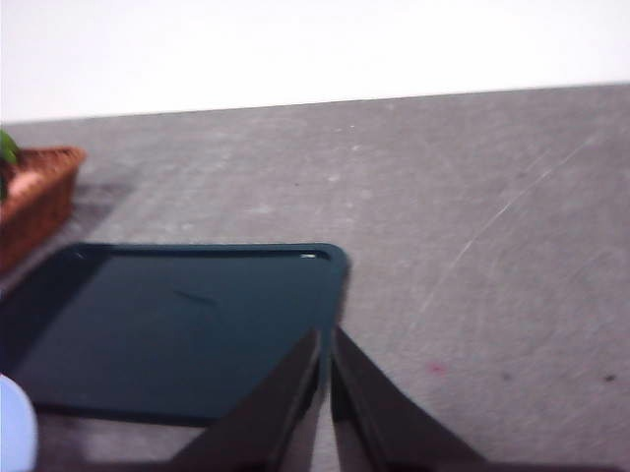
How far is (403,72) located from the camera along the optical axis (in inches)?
26.48

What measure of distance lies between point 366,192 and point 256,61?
374 mm

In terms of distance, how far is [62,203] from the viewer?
0.432 metres

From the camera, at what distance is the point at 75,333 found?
31.2 centimetres

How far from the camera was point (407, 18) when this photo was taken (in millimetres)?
638

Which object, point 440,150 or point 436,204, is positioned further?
point 440,150

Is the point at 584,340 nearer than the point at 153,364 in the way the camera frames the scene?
Yes

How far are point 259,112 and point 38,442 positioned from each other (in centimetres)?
55.8

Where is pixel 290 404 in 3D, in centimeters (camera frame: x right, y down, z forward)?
(-0.6, 3.1, 8.0)

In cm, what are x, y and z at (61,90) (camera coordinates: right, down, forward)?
(-45.2, -24.9, 77.2)

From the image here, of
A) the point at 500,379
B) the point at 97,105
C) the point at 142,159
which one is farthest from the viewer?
the point at 97,105

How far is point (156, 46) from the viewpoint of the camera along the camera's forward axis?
27.91 inches

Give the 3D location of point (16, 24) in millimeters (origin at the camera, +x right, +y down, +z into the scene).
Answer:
(-500, -344, 720)

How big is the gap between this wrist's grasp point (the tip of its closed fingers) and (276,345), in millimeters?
165

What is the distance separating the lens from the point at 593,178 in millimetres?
411

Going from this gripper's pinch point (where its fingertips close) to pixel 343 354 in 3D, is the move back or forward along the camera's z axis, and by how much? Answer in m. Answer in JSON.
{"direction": "back", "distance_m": 0.022}

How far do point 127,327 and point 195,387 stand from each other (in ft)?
0.275

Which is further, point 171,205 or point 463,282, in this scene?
point 171,205

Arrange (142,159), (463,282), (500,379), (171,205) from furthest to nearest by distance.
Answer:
(142,159) → (171,205) → (463,282) → (500,379)

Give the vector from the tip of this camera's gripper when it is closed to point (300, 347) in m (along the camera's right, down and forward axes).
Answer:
(-0.006, -0.002, -0.016)

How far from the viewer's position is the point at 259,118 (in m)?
0.681

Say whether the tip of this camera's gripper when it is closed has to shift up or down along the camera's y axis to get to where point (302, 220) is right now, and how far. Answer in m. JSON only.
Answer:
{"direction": "up", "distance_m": 0.043}

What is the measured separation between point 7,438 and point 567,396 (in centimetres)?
28.9

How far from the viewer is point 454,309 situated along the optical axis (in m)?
0.291

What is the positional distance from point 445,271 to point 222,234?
7.80 inches

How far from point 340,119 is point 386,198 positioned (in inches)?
9.65

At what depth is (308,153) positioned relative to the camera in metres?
0.541
